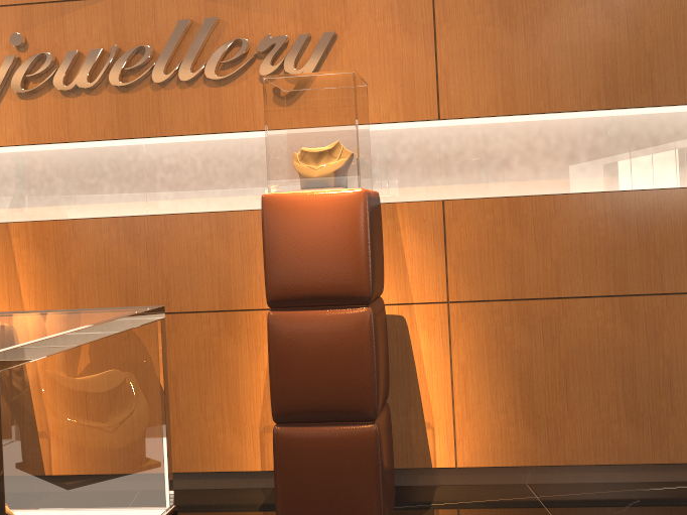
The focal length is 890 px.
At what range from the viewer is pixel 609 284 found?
4356 mm

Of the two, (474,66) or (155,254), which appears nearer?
(474,66)

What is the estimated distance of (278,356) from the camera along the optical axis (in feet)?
12.4

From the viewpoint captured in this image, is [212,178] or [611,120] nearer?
[611,120]

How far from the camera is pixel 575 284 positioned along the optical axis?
14.4 feet

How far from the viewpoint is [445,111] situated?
4.44 meters

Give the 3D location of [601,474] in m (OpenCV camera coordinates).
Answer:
(1.29, 1.08, 4.46)

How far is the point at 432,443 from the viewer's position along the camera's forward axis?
4.53 m

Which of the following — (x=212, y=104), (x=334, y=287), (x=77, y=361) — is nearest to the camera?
(x=77, y=361)

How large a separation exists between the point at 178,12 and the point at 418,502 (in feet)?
9.02

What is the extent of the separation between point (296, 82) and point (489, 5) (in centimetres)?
122

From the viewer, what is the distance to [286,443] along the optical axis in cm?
381

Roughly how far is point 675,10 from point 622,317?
1.53 metres

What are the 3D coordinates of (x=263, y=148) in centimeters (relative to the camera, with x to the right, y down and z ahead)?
(-41, -56, 460)

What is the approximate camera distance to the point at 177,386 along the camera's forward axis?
15.5 feet

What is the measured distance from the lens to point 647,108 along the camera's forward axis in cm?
429

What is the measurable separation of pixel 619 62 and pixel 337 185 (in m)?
1.61

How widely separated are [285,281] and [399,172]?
1.04 m

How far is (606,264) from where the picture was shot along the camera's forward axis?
14.3 feet

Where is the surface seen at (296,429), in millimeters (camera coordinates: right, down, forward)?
(-195, 723, 3808)

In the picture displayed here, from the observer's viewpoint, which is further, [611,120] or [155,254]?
[155,254]

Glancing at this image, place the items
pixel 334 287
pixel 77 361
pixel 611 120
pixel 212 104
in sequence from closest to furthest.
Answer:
1. pixel 77 361
2. pixel 334 287
3. pixel 611 120
4. pixel 212 104

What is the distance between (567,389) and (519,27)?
5.94 ft
